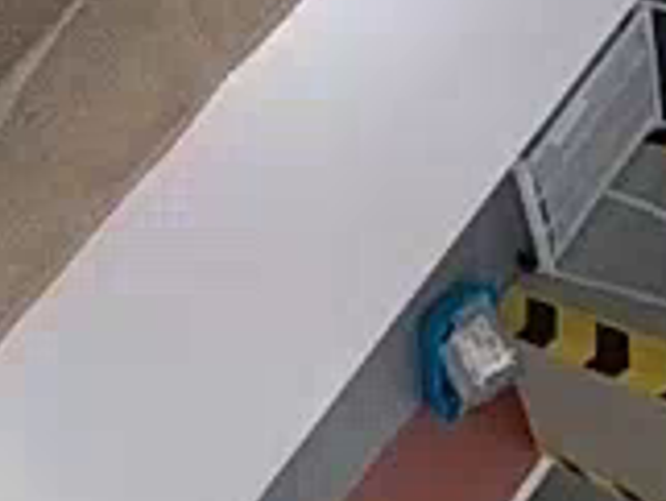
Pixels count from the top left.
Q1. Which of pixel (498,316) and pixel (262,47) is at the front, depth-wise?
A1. pixel (262,47)

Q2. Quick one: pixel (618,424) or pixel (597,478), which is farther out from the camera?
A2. pixel (597,478)

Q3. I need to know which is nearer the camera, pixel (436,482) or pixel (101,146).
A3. pixel (101,146)

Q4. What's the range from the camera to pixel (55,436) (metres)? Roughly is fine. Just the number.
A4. 0.4

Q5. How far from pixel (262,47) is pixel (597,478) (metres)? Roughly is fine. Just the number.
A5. 2.7

